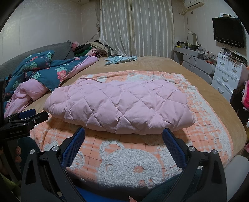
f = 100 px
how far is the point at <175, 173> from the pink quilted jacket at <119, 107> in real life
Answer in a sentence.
In the real scene, the pink quilted jacket at <119, 107> and the point at <175, 173> are separated by 26.0 cm, point to point.

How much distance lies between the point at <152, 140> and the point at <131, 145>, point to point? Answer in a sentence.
The 3D distance between the point at <152, 140> and the point at <131, 145> comes to 6.8 cm.

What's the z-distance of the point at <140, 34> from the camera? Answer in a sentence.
The point at <140, 34> has a depth from the camera of 227.7 cm.

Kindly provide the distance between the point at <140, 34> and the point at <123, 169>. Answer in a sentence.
The 3D distance between the point at <140, 34> and the point at <123, 169> comes to 304.3 cm.

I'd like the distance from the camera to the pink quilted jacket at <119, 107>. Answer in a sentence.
Along the camera's viewing axis, the pink quilted jacket at <119, 107> is 28.6 cm out.

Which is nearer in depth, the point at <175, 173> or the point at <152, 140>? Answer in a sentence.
The point at <175, 173> and the point at <152, 140> differ in depth, and the closer of them is the point at <175, 173>.

